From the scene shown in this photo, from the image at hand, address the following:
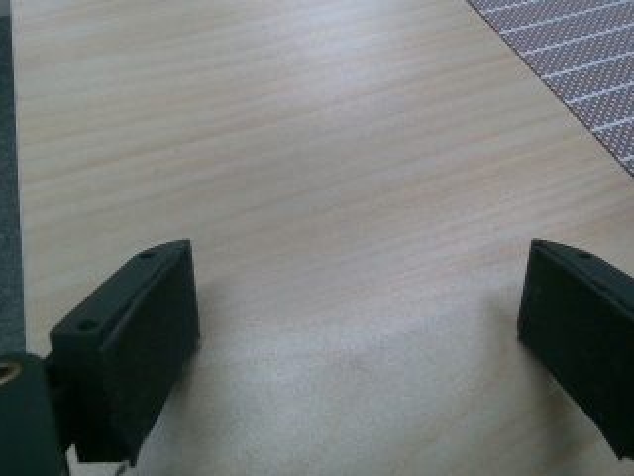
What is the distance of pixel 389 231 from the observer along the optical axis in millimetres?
116

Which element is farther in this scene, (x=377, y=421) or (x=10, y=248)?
(x=10, y=248)

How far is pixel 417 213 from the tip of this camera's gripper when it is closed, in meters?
0.024

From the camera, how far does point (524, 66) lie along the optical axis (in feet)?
0.488

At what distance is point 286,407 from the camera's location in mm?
94

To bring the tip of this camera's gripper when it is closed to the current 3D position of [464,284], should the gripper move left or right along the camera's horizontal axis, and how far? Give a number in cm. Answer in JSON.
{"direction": "right", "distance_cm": 2.8}

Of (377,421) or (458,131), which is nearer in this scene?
(377,421)

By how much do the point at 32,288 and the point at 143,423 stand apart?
0.211 feet

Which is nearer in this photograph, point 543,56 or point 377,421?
point 377,421

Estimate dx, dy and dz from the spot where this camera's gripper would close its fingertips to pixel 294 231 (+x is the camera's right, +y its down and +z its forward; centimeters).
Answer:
(-1.6, -0.9, 0.3)

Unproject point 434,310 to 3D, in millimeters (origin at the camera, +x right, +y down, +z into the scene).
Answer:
(29, 18, 105)

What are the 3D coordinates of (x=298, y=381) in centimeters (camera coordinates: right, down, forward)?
(-0.4, 3.2, 9.7)

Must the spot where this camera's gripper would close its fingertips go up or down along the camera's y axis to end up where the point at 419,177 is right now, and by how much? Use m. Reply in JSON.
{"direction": "up", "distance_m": 0.025}

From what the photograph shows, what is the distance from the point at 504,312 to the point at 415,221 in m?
0.032

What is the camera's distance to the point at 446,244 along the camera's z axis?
0.375ft

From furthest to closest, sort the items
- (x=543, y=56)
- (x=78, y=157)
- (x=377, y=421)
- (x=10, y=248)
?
(x=10, y=248) → (x=543, y=56) → (x=78, y=157) → (x=377, y=421)

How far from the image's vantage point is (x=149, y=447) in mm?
90

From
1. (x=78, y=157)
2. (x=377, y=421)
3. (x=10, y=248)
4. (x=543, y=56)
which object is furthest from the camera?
(x=10, y=248)

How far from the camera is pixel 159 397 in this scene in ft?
0.231

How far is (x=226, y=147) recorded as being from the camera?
0.130 m

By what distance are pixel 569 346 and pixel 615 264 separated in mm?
52

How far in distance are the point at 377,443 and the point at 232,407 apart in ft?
0.105

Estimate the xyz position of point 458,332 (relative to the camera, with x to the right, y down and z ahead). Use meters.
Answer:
(0.034, 0.023, 0.103)

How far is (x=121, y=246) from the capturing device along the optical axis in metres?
0.114

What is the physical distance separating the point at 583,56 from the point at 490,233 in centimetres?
8.7

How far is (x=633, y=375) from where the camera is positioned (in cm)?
6.1
